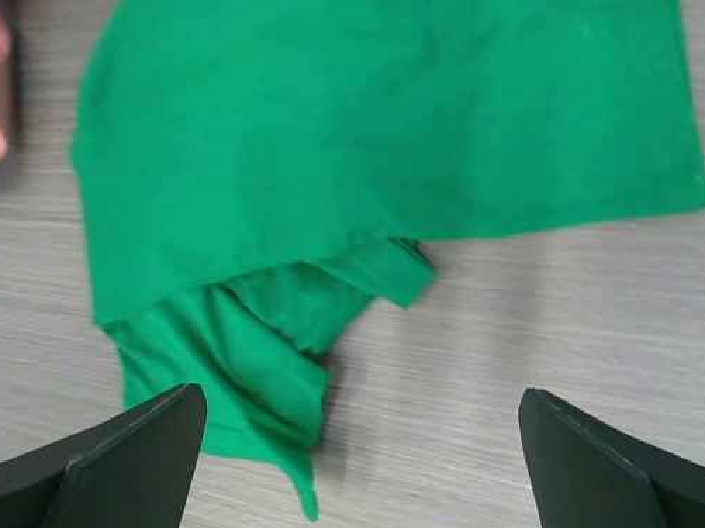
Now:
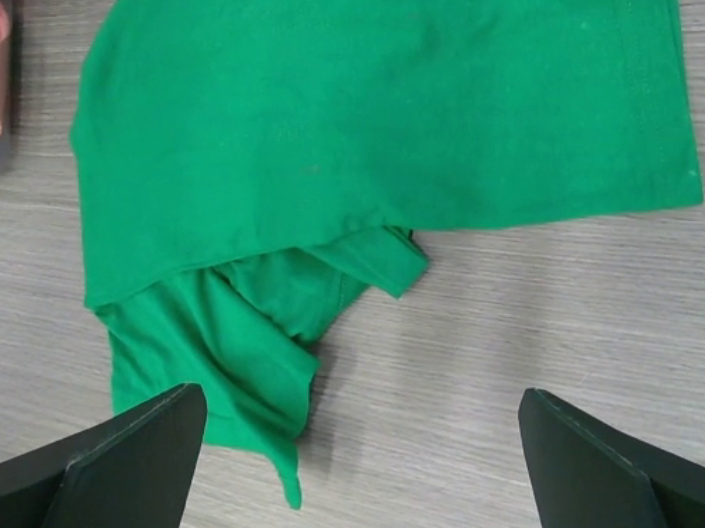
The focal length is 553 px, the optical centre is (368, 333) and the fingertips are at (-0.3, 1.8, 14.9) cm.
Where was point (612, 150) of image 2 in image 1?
[616, 155]
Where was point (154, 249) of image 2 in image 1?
[159, 267]
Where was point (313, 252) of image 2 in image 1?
[320, 266]
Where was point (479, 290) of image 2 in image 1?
[487, 299]
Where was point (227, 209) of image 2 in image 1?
[231, 225]
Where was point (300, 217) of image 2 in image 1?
[304, 231]
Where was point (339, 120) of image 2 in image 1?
[341, 134]
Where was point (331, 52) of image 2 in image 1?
[330, 65]
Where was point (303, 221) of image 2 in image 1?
[307, 235]
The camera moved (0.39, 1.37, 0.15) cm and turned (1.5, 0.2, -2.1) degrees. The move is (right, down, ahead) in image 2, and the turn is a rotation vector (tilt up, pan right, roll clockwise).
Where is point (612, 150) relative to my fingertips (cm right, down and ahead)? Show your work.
Same point in image 1: (616, 155)
Lens distortion: small
Corrected for the turn = (616, 155) rotated by (-1.5, -0.2, 2.1) degrees = (618, 180)
Shift in y = 180 - 150 = 30 px
Pixels from centre = 180 - 333 = -153 px
Depth = (focal length * move down - pixels from centre * move ahead) / shift = (553 * 1.37 - (-153) * 0.15) / 30 = (757.61 - (-22.95)) / 30 = 780.56 / 30 = 26.0 cm
Right of the camera: about 11.6 cm
Down from the camera: about -8.7 cm
Offset = (right, down, depth) - fingertips = (11.6, -8.7, 26.0) - (-0.3, 1.8, 14.9) = (11.9, -10.5, 11.1) cm
If I closed now, would that point be between the fingertips? no
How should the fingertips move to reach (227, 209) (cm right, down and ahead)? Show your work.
Same point in image 1: (231, 225)
Lens distortion: small
Corrected for the turn = (231, 225) rotated by (-1.5, -0.2, 2.1) degrees = (233, 235)
Shift in y = 235 - 209 = 26 px
Pixels from centre = 235 - 333 = -98 px
Depth = (focal length * move down - pixels from centre * move ahead) / shift = (553 * 1.37 - (-98) * 0.15) / 26 = (757.61 - (-14.7)) / 26 = 772.31 / 26 = 29.7 cm
Right of the camera = (x - centre x) * depth / focal length = (227 - 368) * 29.7 / 553 = -7.6 cm
Down from the camera = (y - centre y) * depth / focal length = (209 - 333) * 29.7 / 553 = -6.7 cm
Offset = (right, down, depth) - fingertips = (-7.6, -6.7, 29.7) - (-0.3, 1.8, 14.9) = (-7.3, -8.5, 14.8) cm
If I closed now, would that point be between the fingertips? no
